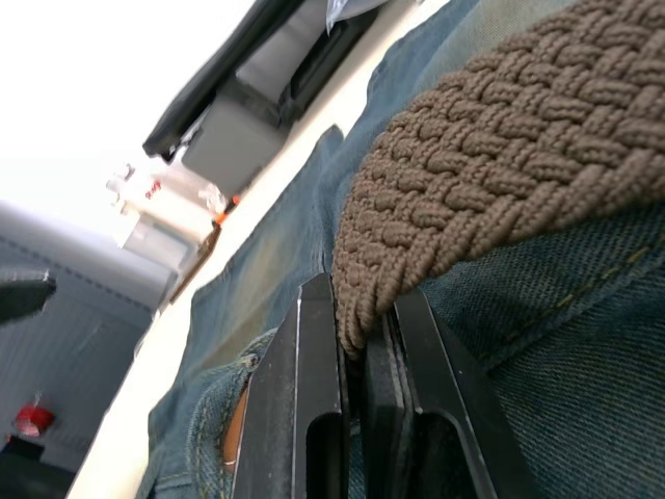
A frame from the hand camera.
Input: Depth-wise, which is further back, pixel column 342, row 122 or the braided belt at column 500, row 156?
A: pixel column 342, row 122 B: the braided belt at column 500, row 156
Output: A
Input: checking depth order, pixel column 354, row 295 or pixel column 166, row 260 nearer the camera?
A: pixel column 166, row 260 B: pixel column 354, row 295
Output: B
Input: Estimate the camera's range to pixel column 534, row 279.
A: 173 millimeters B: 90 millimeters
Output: B
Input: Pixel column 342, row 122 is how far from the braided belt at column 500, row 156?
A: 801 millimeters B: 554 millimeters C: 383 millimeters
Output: C
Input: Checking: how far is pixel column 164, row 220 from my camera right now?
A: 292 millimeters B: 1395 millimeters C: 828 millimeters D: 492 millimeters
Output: C
